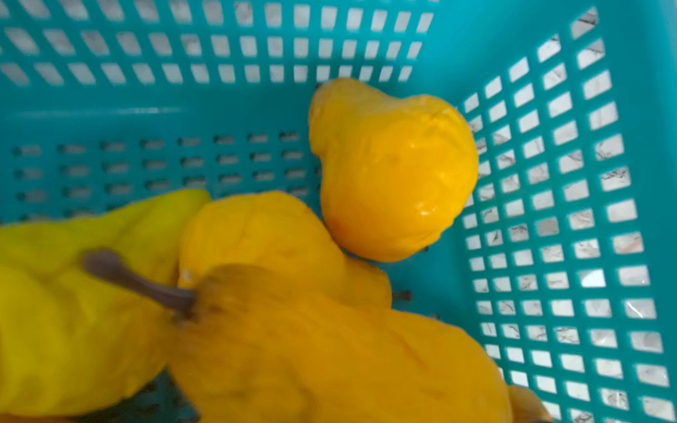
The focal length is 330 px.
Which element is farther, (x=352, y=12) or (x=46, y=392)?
(x=352, y=12)

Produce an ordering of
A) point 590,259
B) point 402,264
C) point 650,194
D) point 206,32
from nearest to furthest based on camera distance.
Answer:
point 650,194 < point 590,259 < point 206,32 < point 402,264

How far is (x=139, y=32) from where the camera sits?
14.3cm

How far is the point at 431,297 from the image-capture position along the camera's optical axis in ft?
0.576

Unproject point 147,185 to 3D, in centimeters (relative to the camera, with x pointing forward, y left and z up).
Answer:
(16.5, 8.6, 1.0)

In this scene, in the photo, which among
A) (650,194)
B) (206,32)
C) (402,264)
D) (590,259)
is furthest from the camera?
(402,264)

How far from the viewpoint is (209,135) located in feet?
0.561

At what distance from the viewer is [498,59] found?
150 millimetres

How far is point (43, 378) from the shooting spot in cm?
10.1

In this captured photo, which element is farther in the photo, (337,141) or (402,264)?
(402,264)

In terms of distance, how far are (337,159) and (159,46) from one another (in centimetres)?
8.7

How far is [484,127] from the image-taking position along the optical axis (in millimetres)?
164

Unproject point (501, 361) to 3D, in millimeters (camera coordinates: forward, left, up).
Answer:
(159, -85, -73)

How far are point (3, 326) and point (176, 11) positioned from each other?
0.360 feet

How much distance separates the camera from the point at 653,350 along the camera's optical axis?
9.7 centimetres

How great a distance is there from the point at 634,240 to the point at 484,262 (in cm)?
6.7

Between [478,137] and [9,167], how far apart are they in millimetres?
207

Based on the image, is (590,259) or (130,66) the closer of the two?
(590,259)

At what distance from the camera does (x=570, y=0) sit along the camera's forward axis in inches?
4.58

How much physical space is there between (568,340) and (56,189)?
23.0 centimetres

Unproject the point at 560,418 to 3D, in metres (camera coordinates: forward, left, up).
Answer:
(0.131, -0.100, -0.086)

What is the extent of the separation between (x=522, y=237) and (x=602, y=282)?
39mm

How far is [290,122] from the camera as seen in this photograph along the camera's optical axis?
0.180 metres
